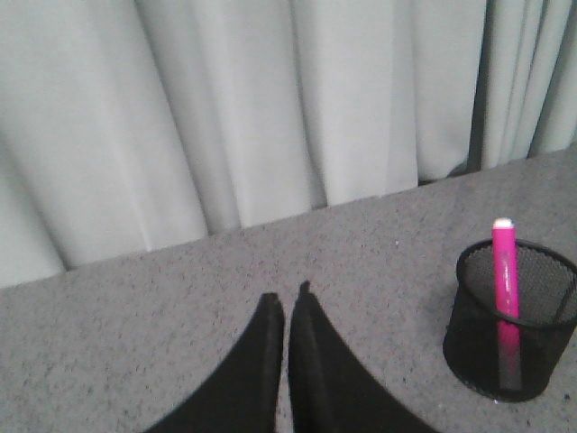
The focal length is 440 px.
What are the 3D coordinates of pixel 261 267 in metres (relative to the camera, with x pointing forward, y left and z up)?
(0.473, 0.029, -0.073)

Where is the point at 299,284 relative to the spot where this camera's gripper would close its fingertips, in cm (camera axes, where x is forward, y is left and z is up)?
(33.4, -1.1, -5.4)

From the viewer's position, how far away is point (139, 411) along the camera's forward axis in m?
0.349

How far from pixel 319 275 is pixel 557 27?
1.384ft

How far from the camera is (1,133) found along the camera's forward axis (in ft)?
1.357

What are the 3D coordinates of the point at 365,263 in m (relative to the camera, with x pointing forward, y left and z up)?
(0.470, -0.081, -0.069)

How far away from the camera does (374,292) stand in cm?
43.7

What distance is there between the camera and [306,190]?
0.543m

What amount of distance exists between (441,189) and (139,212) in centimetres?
36.9

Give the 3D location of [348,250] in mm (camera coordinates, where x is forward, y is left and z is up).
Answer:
(489, -65, -57)

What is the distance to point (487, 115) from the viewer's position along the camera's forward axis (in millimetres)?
588

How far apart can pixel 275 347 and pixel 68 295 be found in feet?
1.421

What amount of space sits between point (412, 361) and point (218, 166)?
10.95 inches

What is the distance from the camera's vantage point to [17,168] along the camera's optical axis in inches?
17.02

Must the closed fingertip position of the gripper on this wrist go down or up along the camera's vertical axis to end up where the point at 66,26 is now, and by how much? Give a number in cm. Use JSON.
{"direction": "up", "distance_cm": 17.1}

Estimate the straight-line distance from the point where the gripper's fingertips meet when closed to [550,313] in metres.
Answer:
0.282

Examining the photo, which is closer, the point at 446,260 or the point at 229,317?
the point at 229,317

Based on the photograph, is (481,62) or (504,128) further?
(504,128)

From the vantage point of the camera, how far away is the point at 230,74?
41.6cm

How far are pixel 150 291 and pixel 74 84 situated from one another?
20.9cm

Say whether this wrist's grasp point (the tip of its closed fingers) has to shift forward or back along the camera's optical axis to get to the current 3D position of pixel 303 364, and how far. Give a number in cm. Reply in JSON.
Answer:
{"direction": "back", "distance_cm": 3.3}

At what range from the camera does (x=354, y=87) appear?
0.471 meters

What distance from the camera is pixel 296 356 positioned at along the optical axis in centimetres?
9.4

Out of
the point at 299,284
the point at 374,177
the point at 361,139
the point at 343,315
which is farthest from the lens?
the point at 374,177

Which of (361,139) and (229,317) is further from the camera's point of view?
(361,139)

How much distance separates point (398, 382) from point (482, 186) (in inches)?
12.38

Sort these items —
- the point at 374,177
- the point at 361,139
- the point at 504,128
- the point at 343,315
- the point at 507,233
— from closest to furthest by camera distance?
the point at 507,233 < the point at 343,315 < the point at 361,139 < the point at 374,177 < the point at 504,128
